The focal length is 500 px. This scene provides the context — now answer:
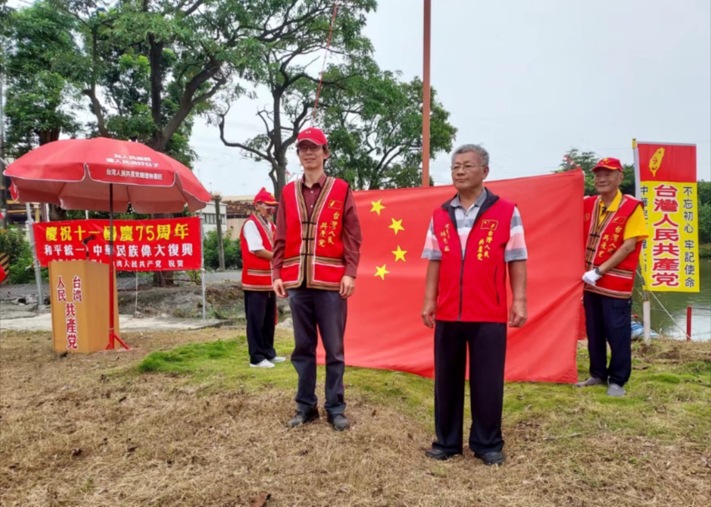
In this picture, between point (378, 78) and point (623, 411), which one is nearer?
point (623, 411)

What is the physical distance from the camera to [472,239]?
2498mm

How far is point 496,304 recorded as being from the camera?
2477mm

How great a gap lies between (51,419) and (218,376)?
117 cm

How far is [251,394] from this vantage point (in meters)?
3.56

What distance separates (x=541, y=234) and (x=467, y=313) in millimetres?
1804

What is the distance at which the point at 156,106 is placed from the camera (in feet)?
38.4

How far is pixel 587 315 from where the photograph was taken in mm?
3877

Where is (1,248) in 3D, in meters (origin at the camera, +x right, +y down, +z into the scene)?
(-10.97, -0.16, 15.63)

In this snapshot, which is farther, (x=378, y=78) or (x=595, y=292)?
(x=378, y=78)

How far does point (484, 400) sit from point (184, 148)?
13.3 meters

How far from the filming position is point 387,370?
167 inches

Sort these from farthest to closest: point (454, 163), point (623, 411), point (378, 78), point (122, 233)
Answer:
point (378, 78) → point (122, 233) → point (623, 411) → point (454, 163)

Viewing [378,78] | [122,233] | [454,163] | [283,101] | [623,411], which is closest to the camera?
[454,163]

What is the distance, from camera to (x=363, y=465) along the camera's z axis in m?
2.45

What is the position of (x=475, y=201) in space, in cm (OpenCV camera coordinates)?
(62, -27, 258)

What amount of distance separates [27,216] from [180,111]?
12.6 ft

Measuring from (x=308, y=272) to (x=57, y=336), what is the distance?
3.98 m

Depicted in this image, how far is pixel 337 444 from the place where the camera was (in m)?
2.70

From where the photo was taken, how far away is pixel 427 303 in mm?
2715

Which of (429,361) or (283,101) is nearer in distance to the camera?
(429,361)

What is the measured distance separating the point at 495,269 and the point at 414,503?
1121 millimetres

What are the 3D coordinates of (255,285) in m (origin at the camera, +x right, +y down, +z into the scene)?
(-0.88, 0.28, 4.43)
